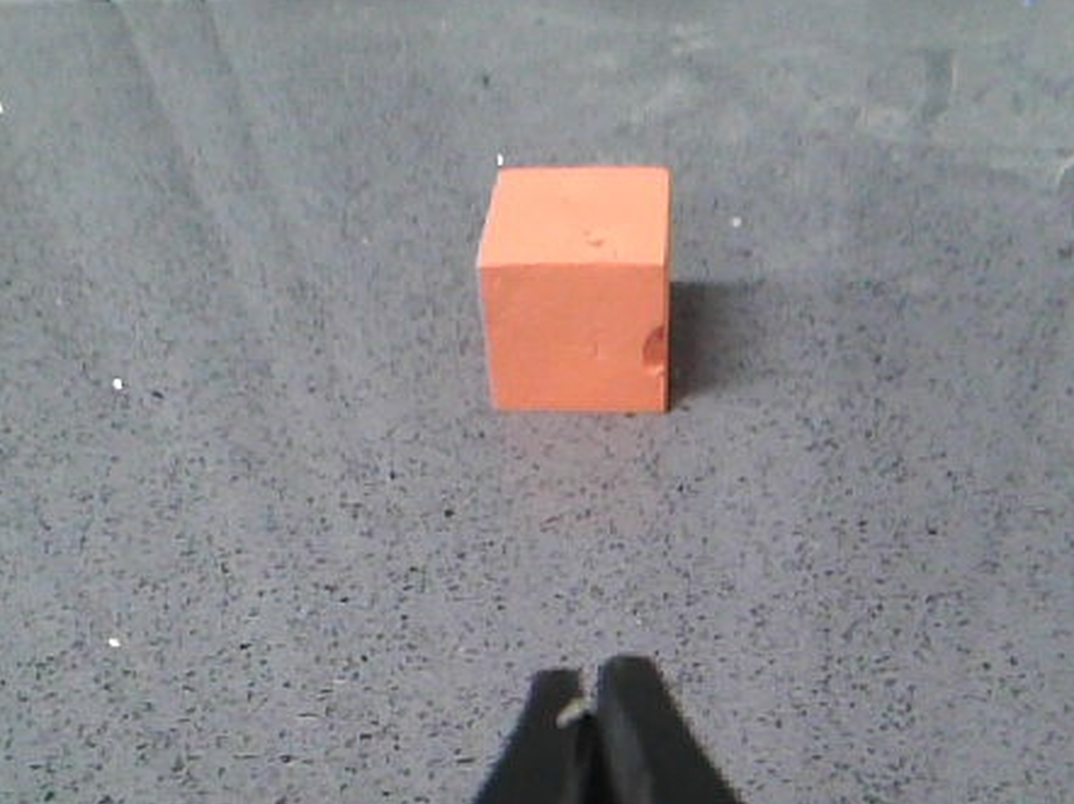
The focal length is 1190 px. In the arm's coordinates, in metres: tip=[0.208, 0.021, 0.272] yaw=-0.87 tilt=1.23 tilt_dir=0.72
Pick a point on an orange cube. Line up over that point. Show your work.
Orange cube: pixel (577, 319)
Spot straight below the gripper: below the picture
Offset right in the picture ≈ -0.017 m
Offset up in the picture ≈ 0.247 m
Picture right, in the arm's axes = (cos(yaw), sin(yaw)) = (cos(-0.87), sin(-0.87)) = (0.645, -0.764)
Picture up, in the arm's axes = (-sin(yaw), cos(yaw)) = (0.764, 0.645)
Move = offset right * picture right + offset up * picture up = -0.017 * (0.645, -0.764) + 0.247 * (0.764, 0.645) = (0.178, 0.172) m
Target = tip + move = (0.208, 0.021) + (0.178, 0.172) = (0.386, 0.193) m
Distance to move = sqrt(0.178^2 + 0.172^2) = 0.248 m
Lined up to begin with (within 0.02 m)? 0.248 >= 0.02, so no
